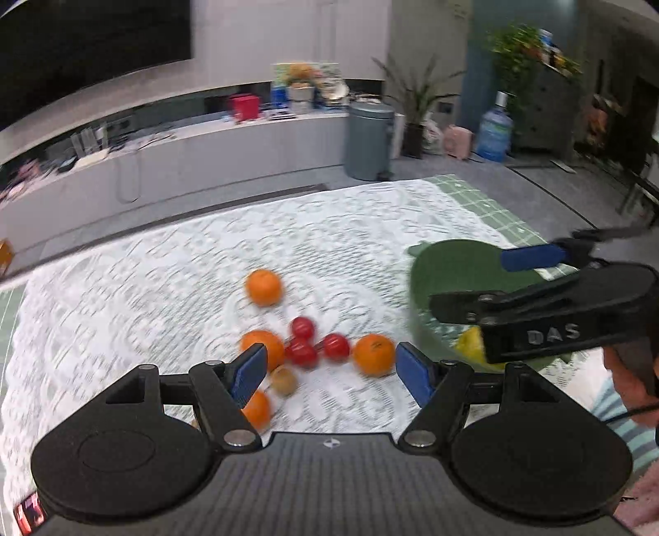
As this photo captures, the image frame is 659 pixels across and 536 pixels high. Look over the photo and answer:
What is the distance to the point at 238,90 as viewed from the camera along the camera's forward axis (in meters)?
1.44

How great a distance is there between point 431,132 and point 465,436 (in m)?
2.17

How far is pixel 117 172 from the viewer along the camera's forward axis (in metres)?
1.15

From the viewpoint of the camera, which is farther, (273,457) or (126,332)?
(126,332)

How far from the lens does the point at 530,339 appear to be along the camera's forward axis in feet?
0.32

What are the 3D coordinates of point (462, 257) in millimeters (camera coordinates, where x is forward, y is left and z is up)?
(363, -165, 24)

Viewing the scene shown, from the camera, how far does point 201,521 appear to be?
0.114 ft

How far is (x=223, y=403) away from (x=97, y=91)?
1.78m

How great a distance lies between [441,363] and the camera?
106 mm

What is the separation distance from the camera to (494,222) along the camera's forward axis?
1.827 feet

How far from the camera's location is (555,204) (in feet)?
5.37

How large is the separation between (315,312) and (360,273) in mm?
94

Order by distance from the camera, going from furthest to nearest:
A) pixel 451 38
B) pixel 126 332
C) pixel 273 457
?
pixel 451 38 > pixel 126 332 > pixel 273 457

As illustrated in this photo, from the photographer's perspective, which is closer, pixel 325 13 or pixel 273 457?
pixel 273 457

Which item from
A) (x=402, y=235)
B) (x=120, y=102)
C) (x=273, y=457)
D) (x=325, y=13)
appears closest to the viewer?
(x=273, y=457)

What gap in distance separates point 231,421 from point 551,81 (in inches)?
127.33

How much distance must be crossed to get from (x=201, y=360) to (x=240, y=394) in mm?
237

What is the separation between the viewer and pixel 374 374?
0.29 metres

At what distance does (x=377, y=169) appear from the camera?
155.7 cm

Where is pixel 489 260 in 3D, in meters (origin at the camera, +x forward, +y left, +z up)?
(0.360, -0.204, 0.019)

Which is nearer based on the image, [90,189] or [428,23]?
[90,189]

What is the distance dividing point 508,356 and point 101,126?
1811mm

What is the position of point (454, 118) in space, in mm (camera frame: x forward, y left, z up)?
(2116, -996, 1278)
